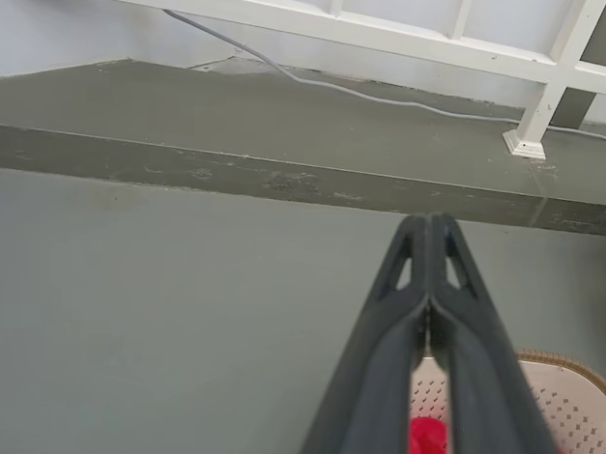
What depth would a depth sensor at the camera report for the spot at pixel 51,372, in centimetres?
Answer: about 54.8 centimeters
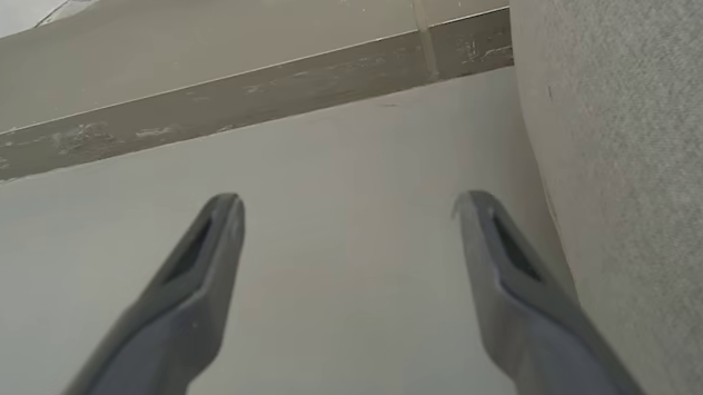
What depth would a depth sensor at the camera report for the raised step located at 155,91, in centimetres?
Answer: about 58.5 centimeters
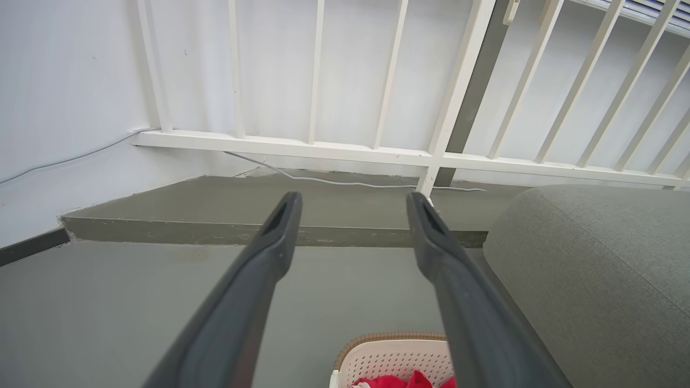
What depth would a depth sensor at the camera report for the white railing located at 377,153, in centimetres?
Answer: about 76.8 centimeters
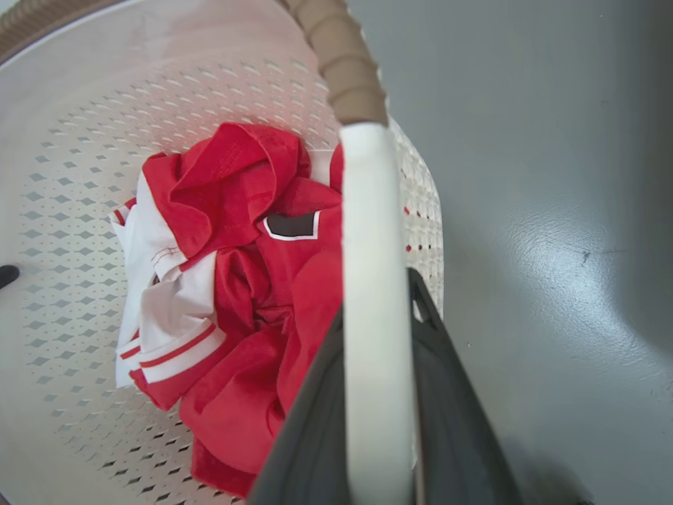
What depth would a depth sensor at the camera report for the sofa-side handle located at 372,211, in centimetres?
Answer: about 6.5 centimeters
